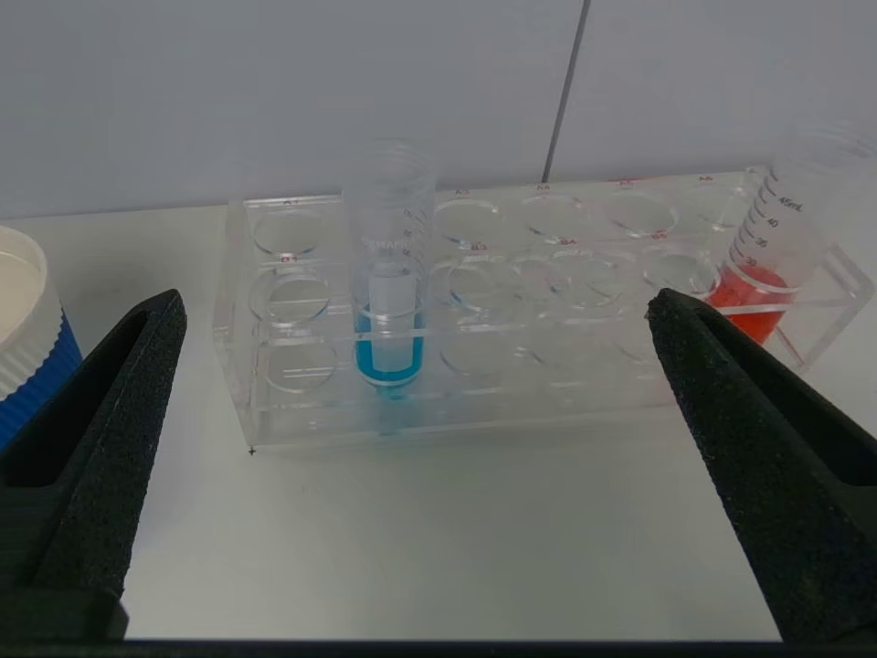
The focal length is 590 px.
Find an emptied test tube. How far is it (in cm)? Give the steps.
Location: (831, 156)
Opposite edges: (757, 192), (829, 244)
Size in pixels = √((829 - 757)² + (244 - 192)²) = 89 px
True size ≈ 3.0 cm
Depth = focal length × true size / size in pixels = 590 × 3.0 / 89 = 19.9 cm
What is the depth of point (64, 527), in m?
0.070
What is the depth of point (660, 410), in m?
0.270
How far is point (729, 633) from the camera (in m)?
0.210
